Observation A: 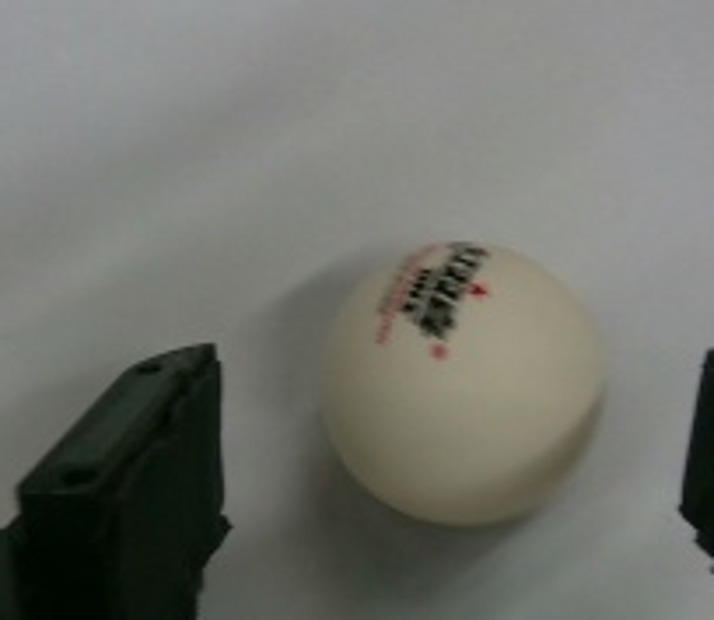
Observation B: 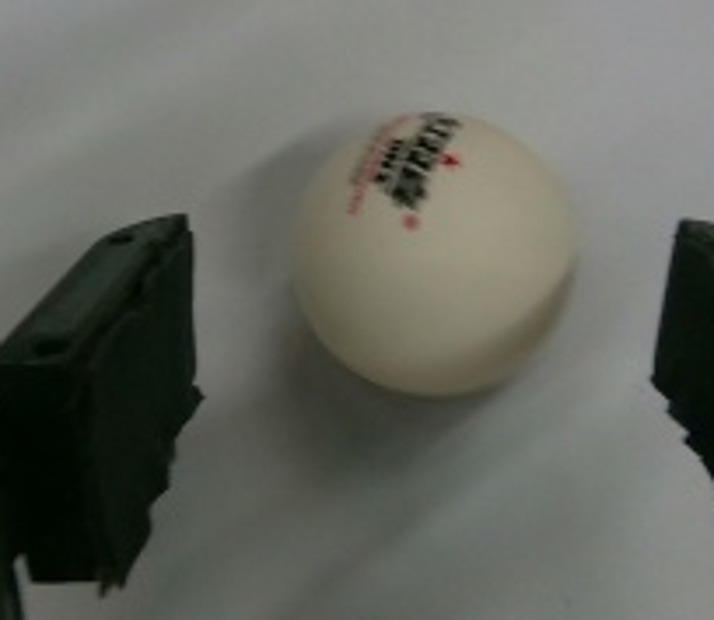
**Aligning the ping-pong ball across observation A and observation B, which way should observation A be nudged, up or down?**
Up

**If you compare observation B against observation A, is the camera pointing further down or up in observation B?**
Down

